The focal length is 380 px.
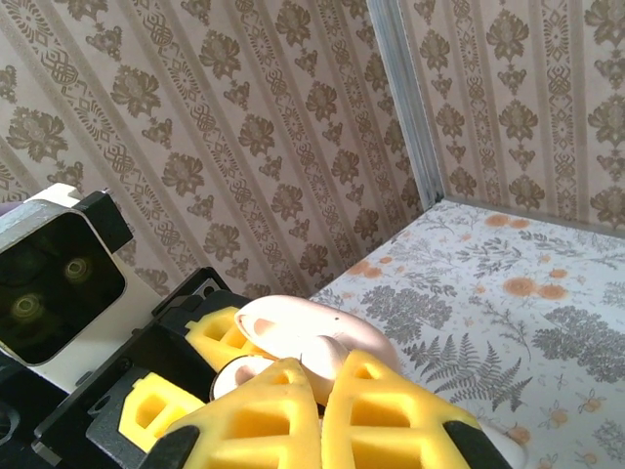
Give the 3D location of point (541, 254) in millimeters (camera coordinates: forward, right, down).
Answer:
(578, 345, 31)

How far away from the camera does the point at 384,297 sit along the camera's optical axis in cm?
63.0

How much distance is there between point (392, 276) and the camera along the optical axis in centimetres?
66.9

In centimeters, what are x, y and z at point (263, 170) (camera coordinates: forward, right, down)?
(68.1, -9.3, -11.4)

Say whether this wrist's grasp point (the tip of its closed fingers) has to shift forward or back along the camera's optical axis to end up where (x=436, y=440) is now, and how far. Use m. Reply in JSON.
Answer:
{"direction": "back", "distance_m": 0.035}

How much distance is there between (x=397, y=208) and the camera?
33.91 inches

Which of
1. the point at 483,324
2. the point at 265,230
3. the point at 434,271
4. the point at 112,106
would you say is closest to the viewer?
the point at 483,324

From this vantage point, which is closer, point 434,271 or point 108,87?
point 108,87

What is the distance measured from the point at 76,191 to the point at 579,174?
67.7cm

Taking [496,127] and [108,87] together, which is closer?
[108,87]

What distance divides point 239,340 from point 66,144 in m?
0.532

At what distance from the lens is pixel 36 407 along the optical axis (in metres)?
0.166

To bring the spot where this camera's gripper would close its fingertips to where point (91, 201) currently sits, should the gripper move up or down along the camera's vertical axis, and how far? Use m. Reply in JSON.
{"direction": "up", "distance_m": 0.048}

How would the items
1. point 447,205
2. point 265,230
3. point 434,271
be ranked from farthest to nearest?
point 447,205, point 265,230, point 434,271

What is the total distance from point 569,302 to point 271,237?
0.480 m

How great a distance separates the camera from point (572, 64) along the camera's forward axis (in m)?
0.519

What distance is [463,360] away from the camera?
1.559 ft

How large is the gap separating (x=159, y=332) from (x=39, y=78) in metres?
0.514

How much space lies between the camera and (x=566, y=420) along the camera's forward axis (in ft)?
1.230

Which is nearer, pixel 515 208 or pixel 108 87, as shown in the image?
pixel 108 87

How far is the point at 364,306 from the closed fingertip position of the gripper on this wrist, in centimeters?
54.8

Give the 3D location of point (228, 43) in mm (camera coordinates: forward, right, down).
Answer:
(599, -138, -301)

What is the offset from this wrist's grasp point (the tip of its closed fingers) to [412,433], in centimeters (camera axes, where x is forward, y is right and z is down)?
(-3.4, 1.4, -0.4)

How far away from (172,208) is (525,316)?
54.4cm

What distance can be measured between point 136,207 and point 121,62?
21.0 cm

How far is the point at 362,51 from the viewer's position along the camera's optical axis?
71.9 centimetres

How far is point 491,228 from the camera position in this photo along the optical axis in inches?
26.67
